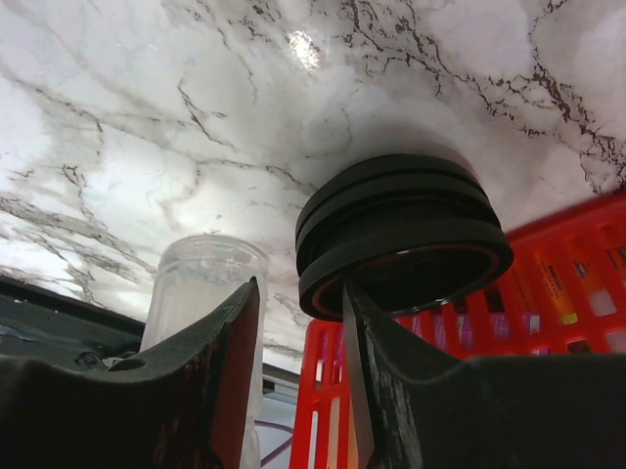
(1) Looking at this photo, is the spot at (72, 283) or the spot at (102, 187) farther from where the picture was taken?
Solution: the spot at (72, 283)
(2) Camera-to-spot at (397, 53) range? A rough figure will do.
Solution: 128 mm
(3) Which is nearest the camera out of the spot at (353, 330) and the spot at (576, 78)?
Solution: the spot at (353, 330)
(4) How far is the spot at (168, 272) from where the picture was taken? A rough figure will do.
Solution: 211 mm
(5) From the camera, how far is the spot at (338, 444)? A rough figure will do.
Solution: 222 mm
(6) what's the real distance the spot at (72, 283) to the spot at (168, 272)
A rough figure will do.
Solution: 91 mm
